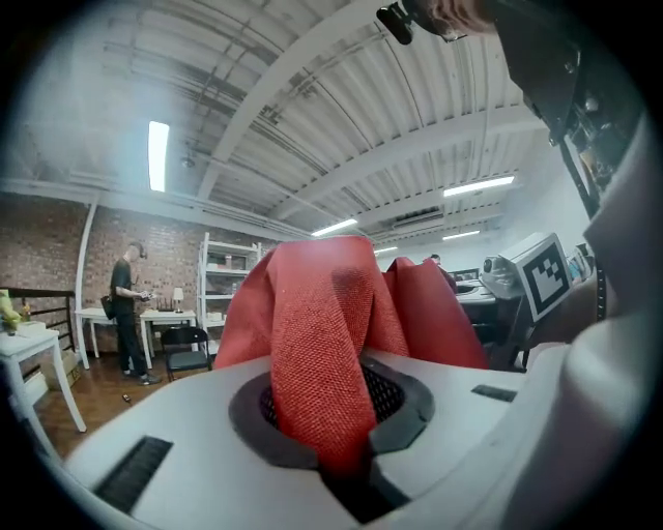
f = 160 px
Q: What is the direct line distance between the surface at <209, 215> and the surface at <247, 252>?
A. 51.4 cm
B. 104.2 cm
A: B
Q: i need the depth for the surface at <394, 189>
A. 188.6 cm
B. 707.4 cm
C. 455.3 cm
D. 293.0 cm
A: D
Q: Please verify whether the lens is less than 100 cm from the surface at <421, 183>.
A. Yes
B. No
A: B
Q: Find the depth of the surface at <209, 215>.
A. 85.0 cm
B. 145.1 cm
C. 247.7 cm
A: C
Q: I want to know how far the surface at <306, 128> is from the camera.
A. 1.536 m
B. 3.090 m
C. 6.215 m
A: A
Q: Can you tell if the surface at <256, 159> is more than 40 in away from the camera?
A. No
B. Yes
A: B
